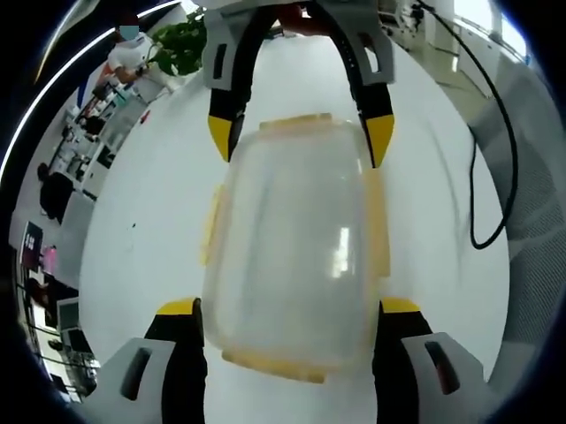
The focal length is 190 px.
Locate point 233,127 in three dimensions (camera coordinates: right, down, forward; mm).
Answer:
(-44, -68, 135)

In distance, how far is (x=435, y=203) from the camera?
146 mm

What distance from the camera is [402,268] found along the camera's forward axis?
0.450 feet

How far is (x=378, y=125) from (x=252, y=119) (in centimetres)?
22.1

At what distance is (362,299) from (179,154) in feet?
1.21

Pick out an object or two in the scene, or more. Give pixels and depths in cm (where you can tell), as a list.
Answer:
- round white table (151, 222): 26.2 cm
- clear rounded plastic food container (293, 238)

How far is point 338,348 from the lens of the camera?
0.10 meters

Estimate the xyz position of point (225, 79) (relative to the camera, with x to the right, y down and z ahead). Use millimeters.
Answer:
(-44, -96, 104)

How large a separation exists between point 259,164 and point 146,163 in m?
0.38

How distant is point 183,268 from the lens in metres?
0.20

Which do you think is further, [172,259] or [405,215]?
[172,259]

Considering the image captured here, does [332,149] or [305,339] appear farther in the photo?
[332,149]

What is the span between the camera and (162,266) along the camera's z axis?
0.715 ft

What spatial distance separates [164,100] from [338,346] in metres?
0.96

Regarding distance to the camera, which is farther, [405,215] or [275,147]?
[275,147]

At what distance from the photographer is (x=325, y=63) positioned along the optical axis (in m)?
0.30

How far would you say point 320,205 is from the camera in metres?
0.15

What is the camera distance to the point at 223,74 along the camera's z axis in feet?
0.34
